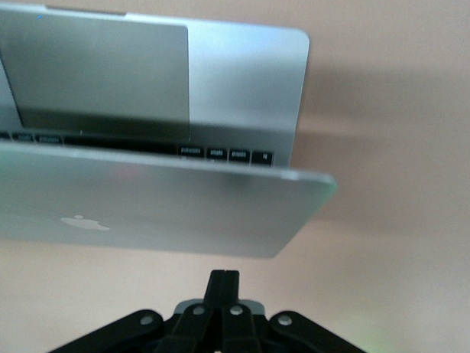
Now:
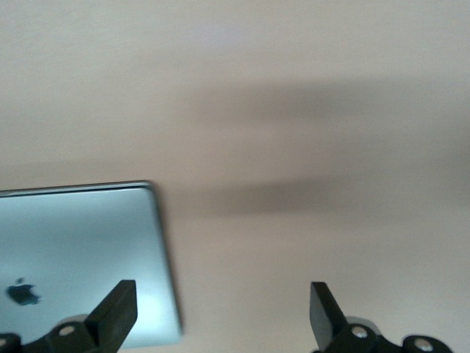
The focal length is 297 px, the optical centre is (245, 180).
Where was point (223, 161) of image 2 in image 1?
[404, 20]
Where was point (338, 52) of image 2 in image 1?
out of view
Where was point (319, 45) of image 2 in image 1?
out of view
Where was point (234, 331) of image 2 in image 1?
[329, 257]
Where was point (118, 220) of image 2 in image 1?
[248, 81]
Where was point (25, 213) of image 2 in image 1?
[131, 49]
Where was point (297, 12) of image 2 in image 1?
out of view
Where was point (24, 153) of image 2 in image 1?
out of view
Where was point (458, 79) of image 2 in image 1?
out of view
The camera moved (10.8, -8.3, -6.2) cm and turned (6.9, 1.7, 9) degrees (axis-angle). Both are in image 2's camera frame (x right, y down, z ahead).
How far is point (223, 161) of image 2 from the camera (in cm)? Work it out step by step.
Match in image 1: (404, 20)
Lens distortion: small
With the camera's turn undone = (404, 20) rotated by (-6.9, -1.7, -9) degrees = (362, 45)
Disparity in x = 362 − 223 = 139 px
Pixels from centre = 362 − 245 = 117 px
Depth = (focal length × move right − pixels from centre × move ahead) / disparity = (297 × 10.8 − 117 × (-6.2)) / 139 = (3207.6 − (-725.4)) / 139 = 3933 / 139 = 28.3 cm
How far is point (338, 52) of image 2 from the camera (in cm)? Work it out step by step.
Match in image 1: out of view, so can't triangulate
Estimated depth ≈ 25.2 cm
